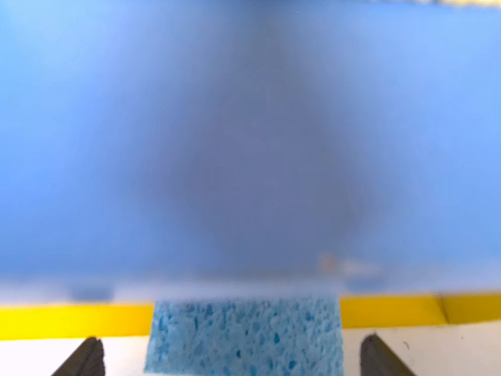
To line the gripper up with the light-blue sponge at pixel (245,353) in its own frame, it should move 5 millimeters to the right and 32 millimeters down.
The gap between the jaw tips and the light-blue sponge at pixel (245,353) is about 39 millimeters.
